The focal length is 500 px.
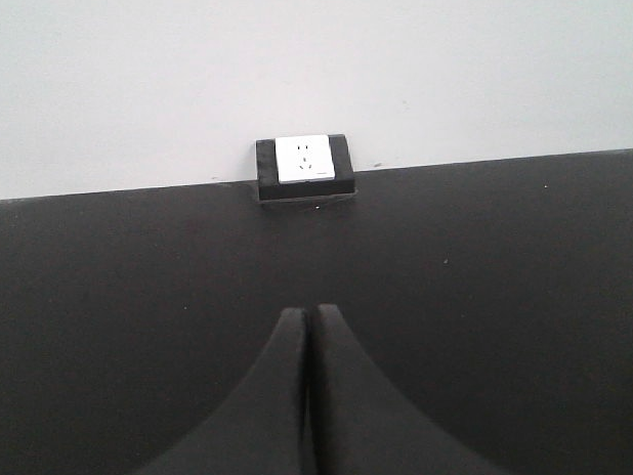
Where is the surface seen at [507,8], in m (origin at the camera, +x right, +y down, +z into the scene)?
(0.286, -0.343, 0.751)

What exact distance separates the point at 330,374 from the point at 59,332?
493mm

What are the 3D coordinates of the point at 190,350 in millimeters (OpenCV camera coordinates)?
(-117, 104, 472)

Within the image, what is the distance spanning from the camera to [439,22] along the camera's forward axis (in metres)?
0.748

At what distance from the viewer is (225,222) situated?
699 millimetres

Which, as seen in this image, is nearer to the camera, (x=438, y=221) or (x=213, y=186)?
(x=438, y=221)

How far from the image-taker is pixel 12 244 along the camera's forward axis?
2.185ft

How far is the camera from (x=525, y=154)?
87.8 centimetres

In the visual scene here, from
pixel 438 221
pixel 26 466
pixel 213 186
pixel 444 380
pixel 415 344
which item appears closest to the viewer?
pixel 26 466

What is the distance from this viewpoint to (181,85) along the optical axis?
0.745 metres

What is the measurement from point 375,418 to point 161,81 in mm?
751

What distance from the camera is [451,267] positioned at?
578 mm

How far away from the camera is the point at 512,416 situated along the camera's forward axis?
39.5 cm

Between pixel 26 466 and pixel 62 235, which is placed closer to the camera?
pixel 26 466

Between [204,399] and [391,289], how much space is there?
8.90 inches

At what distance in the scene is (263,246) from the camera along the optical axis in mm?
637

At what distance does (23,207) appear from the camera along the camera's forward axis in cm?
76.9

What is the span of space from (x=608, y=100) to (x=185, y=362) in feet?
2.630

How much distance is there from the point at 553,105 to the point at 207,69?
0.567m

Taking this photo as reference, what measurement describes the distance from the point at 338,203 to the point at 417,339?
0.309 metres

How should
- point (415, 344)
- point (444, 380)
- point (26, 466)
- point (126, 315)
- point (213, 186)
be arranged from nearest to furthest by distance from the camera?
point (26, 466) < point (444, 380) < point (415, 344) < point (126, 315) < point (213, 186)

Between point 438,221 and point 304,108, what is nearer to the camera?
point 438,221

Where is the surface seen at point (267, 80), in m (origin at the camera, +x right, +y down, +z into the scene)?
(-0.074, -0.240, 0.759)
